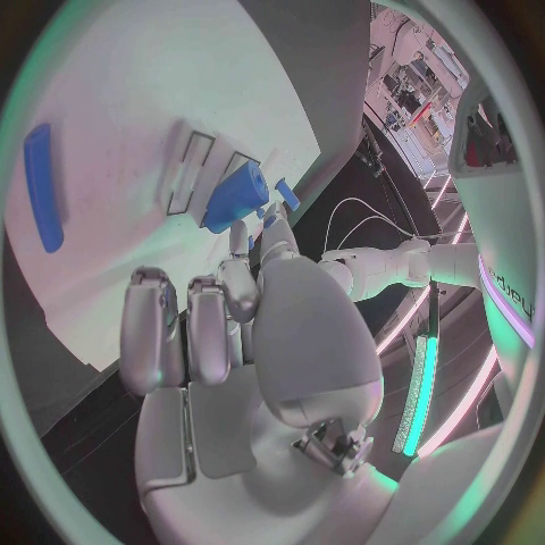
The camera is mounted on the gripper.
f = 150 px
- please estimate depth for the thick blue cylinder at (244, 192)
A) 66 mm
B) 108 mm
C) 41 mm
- B)
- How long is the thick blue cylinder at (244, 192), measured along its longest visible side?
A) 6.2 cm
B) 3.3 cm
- A)
